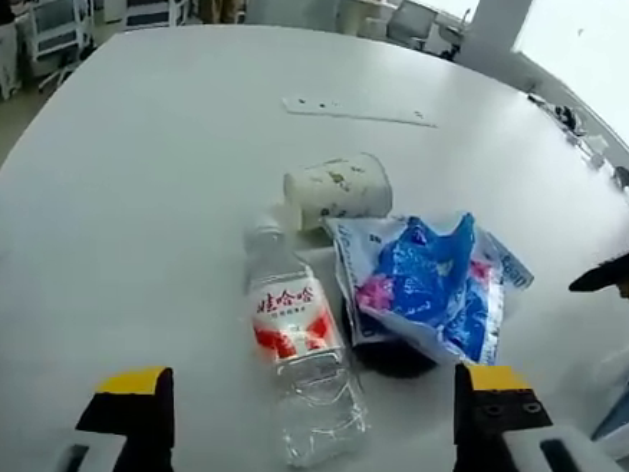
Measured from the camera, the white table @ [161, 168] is 30cm away.
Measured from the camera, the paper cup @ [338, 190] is 25cm away.
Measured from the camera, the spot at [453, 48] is 236cm away.
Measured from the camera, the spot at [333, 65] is 61cm away.
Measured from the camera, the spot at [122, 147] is 31cm away.
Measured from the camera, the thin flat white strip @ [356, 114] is 46cm away.
